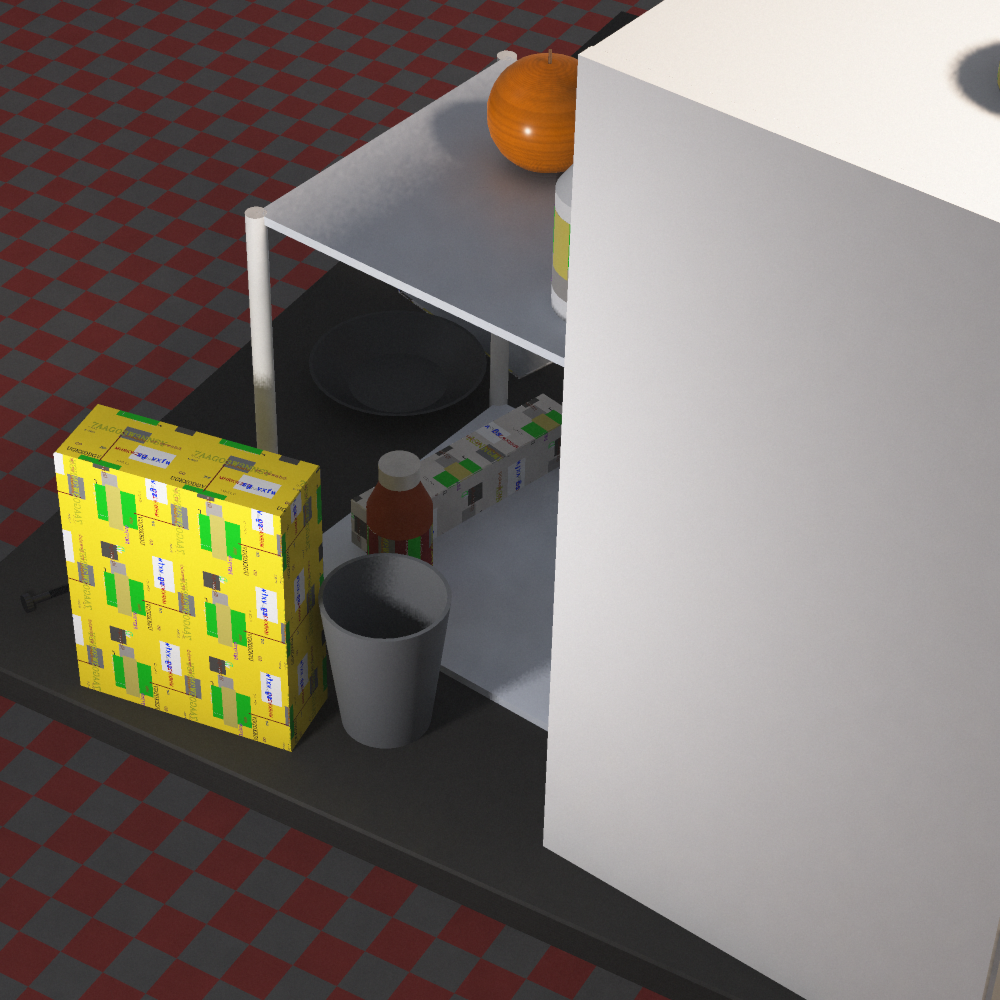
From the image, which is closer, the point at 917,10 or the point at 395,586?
the point at 917,10

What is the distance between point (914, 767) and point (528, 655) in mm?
455

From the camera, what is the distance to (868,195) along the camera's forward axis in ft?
4.062

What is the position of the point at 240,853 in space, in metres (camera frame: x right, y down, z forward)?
(-0.301, 0.410, 2.936)

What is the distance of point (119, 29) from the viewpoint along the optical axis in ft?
14.491

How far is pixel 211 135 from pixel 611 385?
283.3 centimetres

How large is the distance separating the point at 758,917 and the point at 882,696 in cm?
23.5

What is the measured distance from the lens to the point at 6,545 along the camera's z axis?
10.989ft

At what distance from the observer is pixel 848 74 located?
1.302m

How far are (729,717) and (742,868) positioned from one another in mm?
120

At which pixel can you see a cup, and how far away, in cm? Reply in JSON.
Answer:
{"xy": [391, 669], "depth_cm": 169.8}

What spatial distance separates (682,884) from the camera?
1.616 meters

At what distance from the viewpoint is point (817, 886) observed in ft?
5.027

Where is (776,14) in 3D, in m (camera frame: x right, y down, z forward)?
(0.147, -0.259, 1.350)

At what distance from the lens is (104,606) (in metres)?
1.739

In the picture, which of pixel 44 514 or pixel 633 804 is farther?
pixel 44 514

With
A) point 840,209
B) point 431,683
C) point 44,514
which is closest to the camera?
point 840,209

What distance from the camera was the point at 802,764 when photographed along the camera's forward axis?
148.4cm
